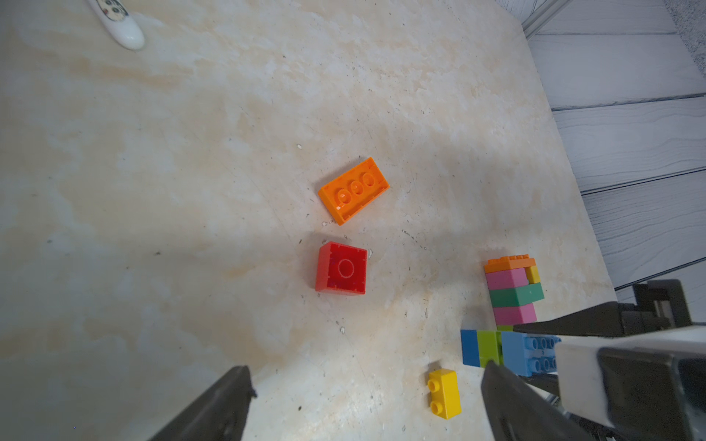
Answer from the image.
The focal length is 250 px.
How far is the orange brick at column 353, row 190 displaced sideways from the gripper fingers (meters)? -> Left 0.006 meters.
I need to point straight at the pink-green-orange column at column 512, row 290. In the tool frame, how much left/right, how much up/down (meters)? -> Right 0.166 meters, down 0.087 meters.
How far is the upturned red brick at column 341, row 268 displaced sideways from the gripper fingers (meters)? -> Left 0.014 meters.
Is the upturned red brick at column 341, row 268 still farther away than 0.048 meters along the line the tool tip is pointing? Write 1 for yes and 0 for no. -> 1
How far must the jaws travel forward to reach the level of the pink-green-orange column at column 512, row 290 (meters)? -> 0.153 meters.
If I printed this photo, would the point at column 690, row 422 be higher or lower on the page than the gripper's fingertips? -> Lower.
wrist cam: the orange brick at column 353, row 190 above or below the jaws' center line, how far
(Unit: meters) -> Up 0.024 meters.
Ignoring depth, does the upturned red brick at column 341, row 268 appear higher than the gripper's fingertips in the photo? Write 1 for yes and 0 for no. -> 1.
